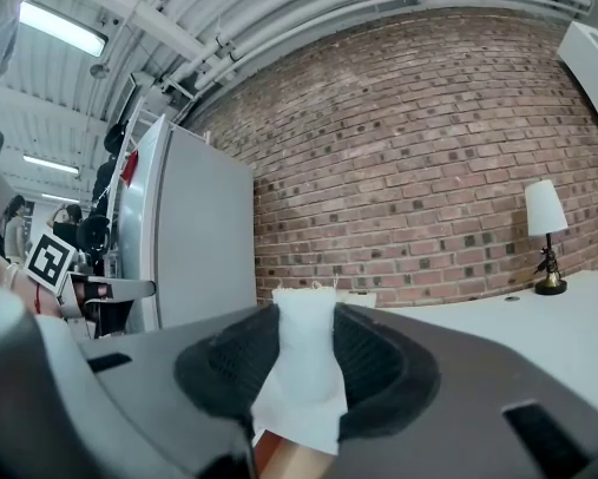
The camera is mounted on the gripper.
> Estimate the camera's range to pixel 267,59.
1.030m
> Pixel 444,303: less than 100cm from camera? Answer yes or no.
yes
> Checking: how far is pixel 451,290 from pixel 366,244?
0.386m
